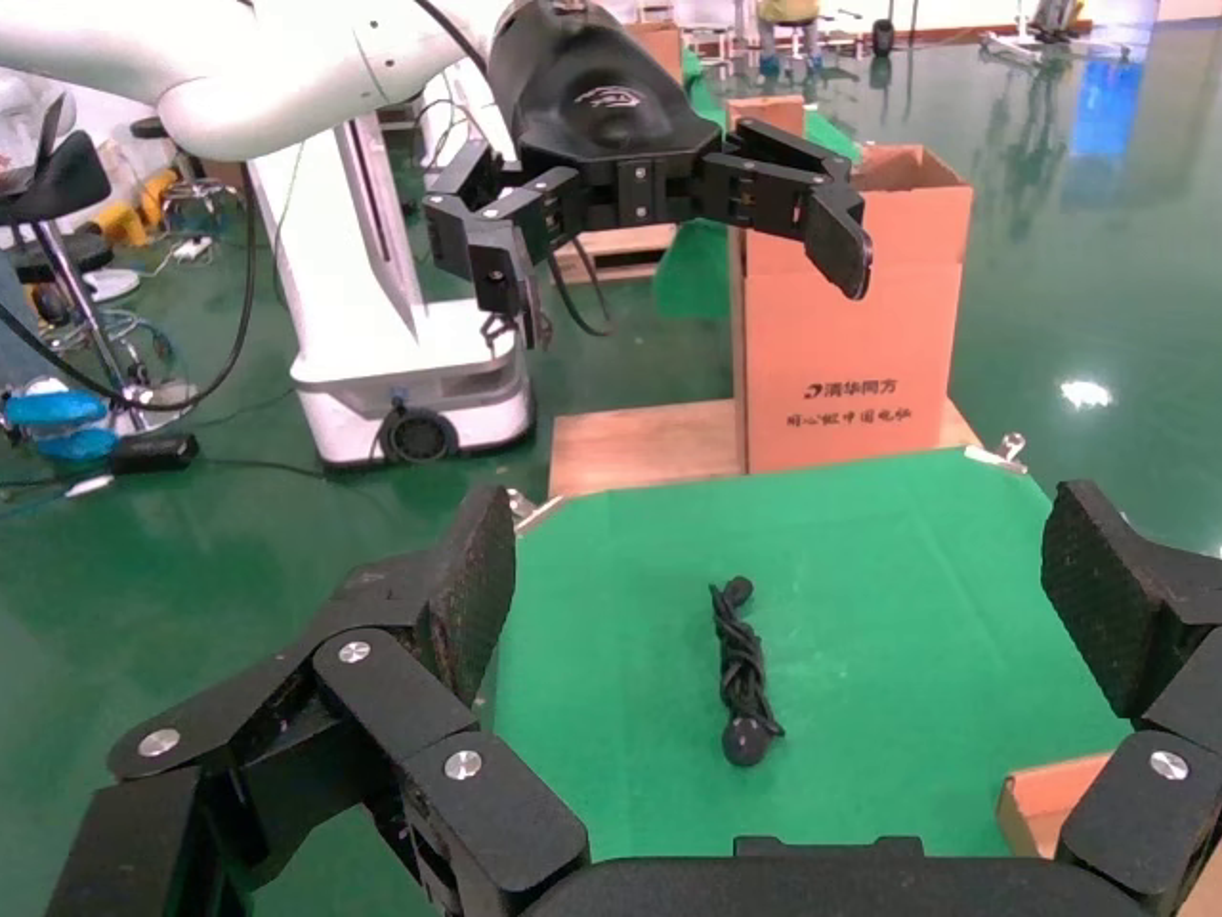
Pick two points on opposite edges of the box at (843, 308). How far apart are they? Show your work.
Real span ≈ 38.8 cm
Opposite edges: (733, 311), (956, 306)
Apparent span = sqrt((956 - 733)^2 + (311 - 306)^2) = 223 px
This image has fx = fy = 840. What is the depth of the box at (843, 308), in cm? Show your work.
Distance from the camera = focal length * real span / apparent span = 840 * 38.8 / 223 = 146.2 cm
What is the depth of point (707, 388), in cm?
231.9
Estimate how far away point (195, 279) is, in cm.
310.8
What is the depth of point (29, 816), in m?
1.360
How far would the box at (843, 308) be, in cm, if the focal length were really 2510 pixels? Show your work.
Distance from the camera = focal length * real span / apparent span = 2510 * 38.8 / 223 = 436.7 cm
